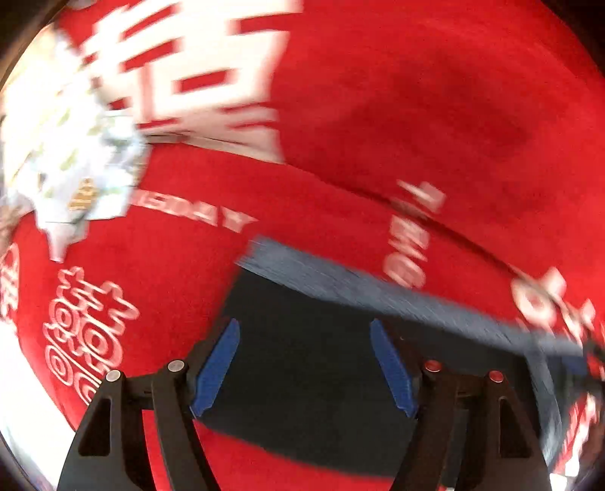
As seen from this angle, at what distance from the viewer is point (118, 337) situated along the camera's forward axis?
19.5 centimetres

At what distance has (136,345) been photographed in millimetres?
197

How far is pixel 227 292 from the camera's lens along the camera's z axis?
23.6cm

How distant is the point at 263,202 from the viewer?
0.935 feet

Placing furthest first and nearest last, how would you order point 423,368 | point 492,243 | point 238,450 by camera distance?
point 492,243 > point 238,450 > point 423,368

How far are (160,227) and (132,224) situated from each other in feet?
0.15

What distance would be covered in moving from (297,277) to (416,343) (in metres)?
0.14

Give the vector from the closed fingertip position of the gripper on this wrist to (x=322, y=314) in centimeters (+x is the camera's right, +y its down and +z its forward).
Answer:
(1.8, 2.1, 9.0)

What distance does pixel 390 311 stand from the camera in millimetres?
223

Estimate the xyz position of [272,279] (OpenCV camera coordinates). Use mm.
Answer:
(-33, 24, 238)

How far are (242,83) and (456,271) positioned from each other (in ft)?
1.13

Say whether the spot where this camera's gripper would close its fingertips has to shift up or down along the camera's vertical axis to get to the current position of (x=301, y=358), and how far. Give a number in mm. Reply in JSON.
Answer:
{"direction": "down", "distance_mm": 60}

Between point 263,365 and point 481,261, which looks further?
point 481,261

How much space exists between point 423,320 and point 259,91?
30.8 cm

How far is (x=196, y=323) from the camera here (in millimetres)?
220

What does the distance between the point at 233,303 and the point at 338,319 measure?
106mm

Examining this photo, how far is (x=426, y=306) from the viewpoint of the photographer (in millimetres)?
228

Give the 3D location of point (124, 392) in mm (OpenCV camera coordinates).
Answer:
(-86, 65, 72)

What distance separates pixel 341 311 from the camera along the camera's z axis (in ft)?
0.73

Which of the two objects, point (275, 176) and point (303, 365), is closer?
point (303, 365)

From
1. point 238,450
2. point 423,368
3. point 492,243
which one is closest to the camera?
point 423,368

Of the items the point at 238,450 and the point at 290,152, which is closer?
the point at 238,450

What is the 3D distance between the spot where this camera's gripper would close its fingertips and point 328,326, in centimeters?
9.2

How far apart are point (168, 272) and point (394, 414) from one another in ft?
0.92

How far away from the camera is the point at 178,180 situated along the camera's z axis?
11.03 inches

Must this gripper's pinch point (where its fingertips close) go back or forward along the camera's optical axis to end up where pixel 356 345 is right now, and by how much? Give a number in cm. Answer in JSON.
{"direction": "forward", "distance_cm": 7.4}

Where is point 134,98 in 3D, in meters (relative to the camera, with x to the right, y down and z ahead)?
(-0.251, -0.234, 0.217)
